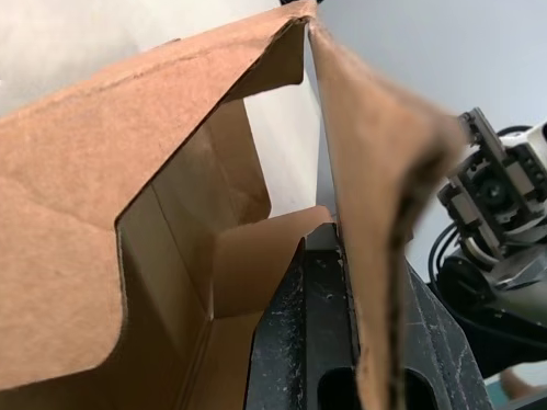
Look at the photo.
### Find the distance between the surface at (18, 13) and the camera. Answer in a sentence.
From where the picture was taken, the surface at (18, 13) is about 14.7 centimeters away.

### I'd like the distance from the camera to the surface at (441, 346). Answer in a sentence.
The scene depth at the surface at (441, 346) is 6.4 centimeters.

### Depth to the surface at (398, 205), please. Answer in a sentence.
From where the picture was taken, the surface at (398, 205) is about 5.3 centimeters away.

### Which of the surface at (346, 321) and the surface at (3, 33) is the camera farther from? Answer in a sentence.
Between the surface at (346, 321) and the surface at (3, 33), the greater distance from the camera belongs to the surface at (3, 33).

